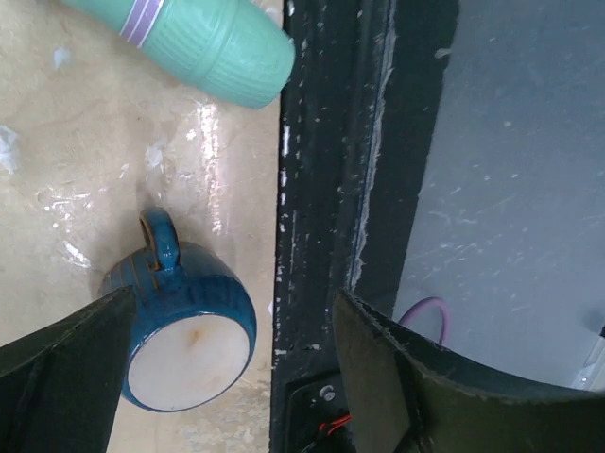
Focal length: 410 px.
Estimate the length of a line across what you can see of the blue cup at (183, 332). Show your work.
Actual span: about 10.7 cm
Edge pixels: (155, 207), (200, 403)
Span in the image = sqrt((200 - 155)^2 + (403 - 207)^2) = 201 px
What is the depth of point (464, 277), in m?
0.363
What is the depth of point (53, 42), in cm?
17.3
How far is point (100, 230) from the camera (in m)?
0.219
